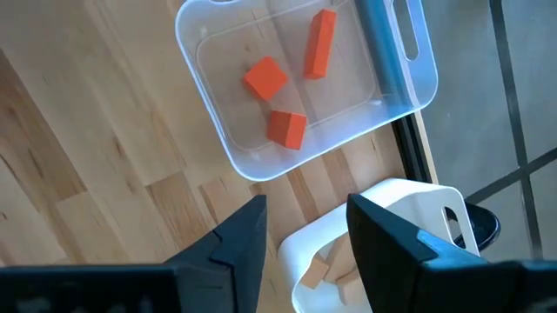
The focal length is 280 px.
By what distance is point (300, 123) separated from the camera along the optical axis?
0.241m

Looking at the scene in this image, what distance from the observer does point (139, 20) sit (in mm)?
251

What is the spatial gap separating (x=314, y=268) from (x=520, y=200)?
6.661 feet

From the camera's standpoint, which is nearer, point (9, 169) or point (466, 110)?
point (9, 169)

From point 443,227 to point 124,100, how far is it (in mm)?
372

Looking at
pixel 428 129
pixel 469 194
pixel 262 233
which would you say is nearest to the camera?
pixel 262 233

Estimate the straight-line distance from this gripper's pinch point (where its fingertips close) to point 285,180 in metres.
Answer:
0.205

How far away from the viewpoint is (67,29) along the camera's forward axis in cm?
23.7

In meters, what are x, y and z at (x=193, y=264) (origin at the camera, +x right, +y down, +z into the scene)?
(-0.018, 0.022, 0.057)

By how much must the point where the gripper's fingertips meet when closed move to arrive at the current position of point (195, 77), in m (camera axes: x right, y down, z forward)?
(-0.072, -0.074, 0.086)

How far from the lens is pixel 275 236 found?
12.65 inches

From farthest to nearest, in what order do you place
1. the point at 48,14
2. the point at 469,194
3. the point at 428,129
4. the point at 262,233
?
1. the point at 469,194
2. the point at 428,129
3. the point at 48,14
4. the point at 262,233

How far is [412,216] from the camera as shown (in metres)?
0.365

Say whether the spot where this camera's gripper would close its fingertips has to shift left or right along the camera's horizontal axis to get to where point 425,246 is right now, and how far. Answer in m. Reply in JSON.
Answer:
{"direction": "right", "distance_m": 0.022}

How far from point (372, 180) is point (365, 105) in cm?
9.2

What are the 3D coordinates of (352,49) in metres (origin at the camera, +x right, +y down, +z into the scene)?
(0.076, -0.119, 0.310)

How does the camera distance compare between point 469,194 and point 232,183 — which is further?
point 469,194

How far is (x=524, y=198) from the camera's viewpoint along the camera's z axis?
1.733m

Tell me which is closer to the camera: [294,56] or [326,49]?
[326,49]

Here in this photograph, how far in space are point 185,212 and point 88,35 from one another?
0.182 metres

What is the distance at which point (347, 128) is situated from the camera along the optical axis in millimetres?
324

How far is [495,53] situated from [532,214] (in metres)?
1.055

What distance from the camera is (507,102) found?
1.584m

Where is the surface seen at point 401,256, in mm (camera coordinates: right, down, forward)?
(28, 23, 66)

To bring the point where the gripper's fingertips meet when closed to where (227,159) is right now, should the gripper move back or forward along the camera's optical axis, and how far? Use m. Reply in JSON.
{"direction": "forward", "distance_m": 0.184}

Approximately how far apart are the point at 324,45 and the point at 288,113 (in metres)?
0.081

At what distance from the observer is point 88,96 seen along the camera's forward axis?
248mm
